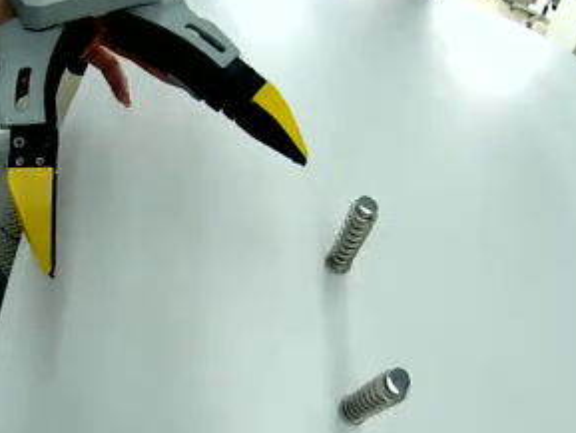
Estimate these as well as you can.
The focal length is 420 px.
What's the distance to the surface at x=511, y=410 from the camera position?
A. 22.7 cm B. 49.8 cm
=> A. 22.7 cm
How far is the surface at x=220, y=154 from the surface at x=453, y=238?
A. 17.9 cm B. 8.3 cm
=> A. 17.9 cm
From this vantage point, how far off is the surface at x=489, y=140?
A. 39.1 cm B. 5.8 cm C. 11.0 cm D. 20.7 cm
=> A. 39.1 cm
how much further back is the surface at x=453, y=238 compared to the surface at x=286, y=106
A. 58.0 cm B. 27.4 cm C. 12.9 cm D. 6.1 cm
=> D. 6.1 cm
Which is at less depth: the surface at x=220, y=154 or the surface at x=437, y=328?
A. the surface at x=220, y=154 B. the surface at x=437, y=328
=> B. the surface at x=437, y=328
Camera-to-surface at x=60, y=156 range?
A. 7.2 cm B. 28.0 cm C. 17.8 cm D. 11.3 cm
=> B. 28.0 cm
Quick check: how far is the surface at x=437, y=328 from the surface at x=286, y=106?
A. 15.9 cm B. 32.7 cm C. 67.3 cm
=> A. 15.9 cm
